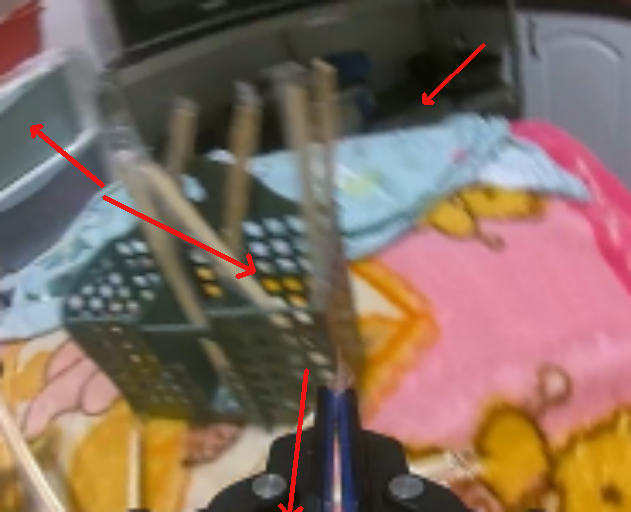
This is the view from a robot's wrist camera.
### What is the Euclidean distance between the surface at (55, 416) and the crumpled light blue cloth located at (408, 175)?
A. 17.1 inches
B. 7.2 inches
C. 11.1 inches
A

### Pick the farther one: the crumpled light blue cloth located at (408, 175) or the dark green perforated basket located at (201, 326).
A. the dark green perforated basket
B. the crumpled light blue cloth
B

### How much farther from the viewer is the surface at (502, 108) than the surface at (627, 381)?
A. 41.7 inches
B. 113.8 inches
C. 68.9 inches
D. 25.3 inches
A

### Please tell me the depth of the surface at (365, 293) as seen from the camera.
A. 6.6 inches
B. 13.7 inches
B

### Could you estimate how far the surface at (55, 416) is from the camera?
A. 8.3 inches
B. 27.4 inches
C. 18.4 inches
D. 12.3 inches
D

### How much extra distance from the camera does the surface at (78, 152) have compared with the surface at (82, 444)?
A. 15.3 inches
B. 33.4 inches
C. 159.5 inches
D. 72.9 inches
A

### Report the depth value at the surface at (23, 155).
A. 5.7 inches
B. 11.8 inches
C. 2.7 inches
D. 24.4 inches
D

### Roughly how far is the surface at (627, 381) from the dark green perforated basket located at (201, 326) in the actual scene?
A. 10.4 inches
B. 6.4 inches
A

